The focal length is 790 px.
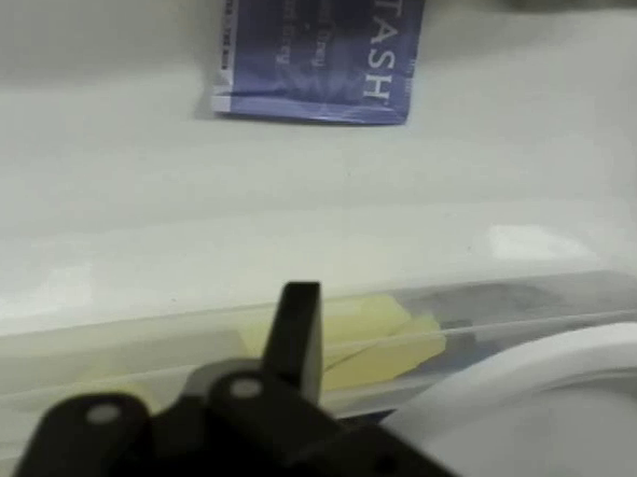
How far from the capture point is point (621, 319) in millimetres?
325

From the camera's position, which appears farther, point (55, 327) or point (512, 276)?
point (512, 276)

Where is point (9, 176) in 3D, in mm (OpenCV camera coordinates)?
(-106, -22, 281)

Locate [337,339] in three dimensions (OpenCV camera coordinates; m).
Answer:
(0.008, 0.039, 0.308)

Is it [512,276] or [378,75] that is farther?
[512,276]

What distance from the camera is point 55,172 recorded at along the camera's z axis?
0.28 metres

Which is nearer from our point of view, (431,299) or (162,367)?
(162,367)

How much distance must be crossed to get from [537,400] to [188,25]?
17.2 centimetres

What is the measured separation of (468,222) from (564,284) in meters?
0.06

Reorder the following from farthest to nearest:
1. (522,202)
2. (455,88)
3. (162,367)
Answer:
(522,202) → (455,88) → (162,367)

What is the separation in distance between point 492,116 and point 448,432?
0.485 feet

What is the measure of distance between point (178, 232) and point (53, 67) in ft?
0.24

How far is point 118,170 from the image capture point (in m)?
0.29

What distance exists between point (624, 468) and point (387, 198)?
0.14 metres

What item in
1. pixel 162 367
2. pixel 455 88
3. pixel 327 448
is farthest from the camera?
pixel 455 88

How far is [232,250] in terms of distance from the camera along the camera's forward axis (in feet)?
1.02

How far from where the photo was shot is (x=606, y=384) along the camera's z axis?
0.799 ft

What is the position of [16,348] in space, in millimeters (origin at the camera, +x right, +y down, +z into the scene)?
(-109, 40, 297)

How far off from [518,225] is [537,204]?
0.01 metres

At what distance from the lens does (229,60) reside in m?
0.28

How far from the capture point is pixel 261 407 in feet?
0.37

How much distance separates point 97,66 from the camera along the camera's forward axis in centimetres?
27.5

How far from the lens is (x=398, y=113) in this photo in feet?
1.01
